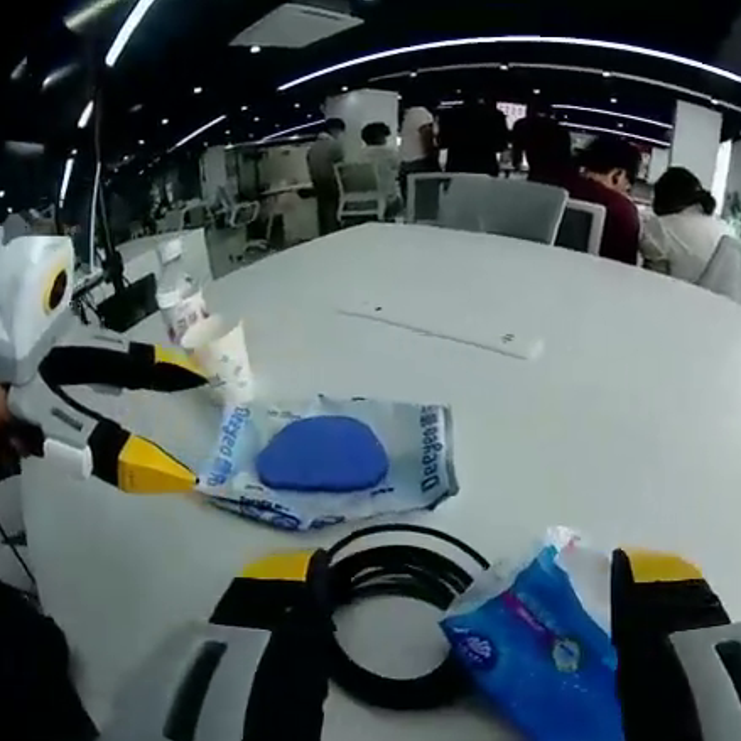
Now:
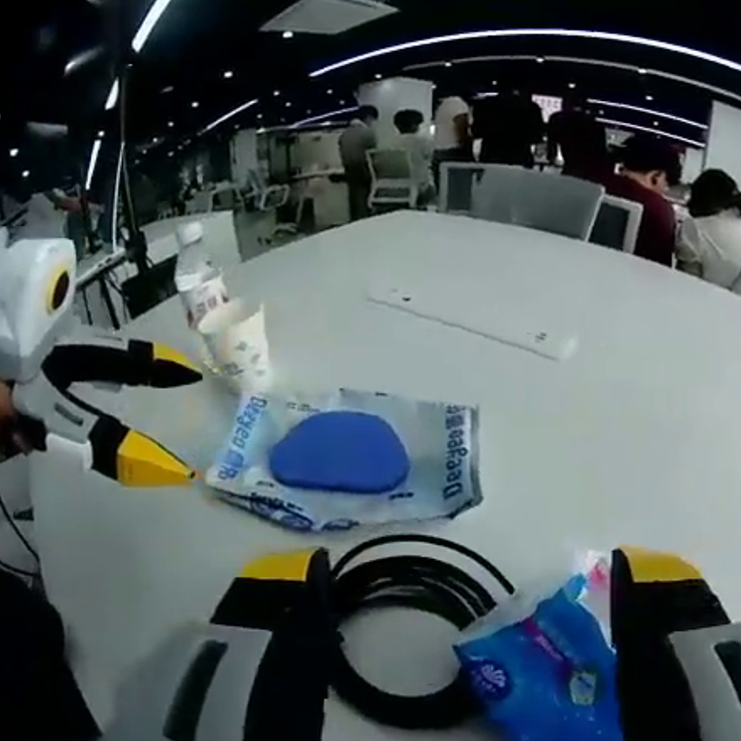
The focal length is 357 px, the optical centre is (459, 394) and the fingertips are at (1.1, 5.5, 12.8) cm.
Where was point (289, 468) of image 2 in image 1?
[275, 472]
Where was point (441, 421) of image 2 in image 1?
[416, 420]
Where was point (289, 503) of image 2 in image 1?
[277, 505]
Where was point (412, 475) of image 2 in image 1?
[392, 471]
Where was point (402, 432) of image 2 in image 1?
[380, 433]
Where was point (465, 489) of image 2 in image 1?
[442, 481]
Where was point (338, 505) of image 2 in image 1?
[324, 503]
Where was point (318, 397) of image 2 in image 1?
[298, 404]
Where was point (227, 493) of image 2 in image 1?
[217, 498]
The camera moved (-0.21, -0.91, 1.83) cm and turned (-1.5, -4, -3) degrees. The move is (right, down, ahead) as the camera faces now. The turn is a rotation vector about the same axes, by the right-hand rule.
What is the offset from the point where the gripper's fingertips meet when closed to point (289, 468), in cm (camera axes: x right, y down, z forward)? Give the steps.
Same point in image 1: (275, 472)
Lens distortion: large, but it mostly cancels out here
Corrected for the turn = (275, 472) rotated by (1.5, 4, 3) degrees = (303, 451)
Parallax in y = 451 − 468 = -17 px
Pixels from centre = 451 − 394 = 57 px
Depth = (focal length × move down − pixels from centre × move ahead) ÷ parallax = (357 × (-0.91) − 57 × 1.83) ÷ (-17) = (-324.87 − 104.31) ÷ (-17) = -429.18 ÷ (-17) = 25.2 cm
Right of the camera ≈ -13.3 cm
Down from the camera ≈ 5.7 cm
From the fingertips = (right, down, depth) − fingertips = (-13.3, 5.7, 25.2) − (1.1, 5.5, 12.8) = (-14.4, 0.2, 12.4) cm
Between the fingers? no
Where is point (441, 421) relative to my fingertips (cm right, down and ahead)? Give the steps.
Same point in image 1: (416, 420)
Lens distortion: small
Corrected for the turn = (416, 420) rotated by (1.5, 4, 3) degrees = (440, 409)
Parallax in y = 409 − 421 = -12 px
Pixels from centre = 409 − 394 = 15 px
Depth = (focal length × move down − pixels from centre × move ahead) ÷ parallax = (357 × (-0.91) − 15 × 1.83) ÷ (-12) = (-324.87 − 27.45) ÷ (-12) = -352.32 ÷ (-12) = 29.4 cm
Right of the camera = (x − centre x) × depth ÷ focal length = (441 − 459) × 29.4 ÷ 357 = -1.5 cm
Down from the camera = (y − centre y) × depth ÷ focal length = (421 − 394) × 29.4 ÷ 357 = 2.2 cm
From the fingertips = (right, down, depth) − fingertips = (-1.5, 2.2, 29.4) − (1.1, 5.5, 12.8) = (-2.6, -3.3, 16.6) cm
Between the fingers? no
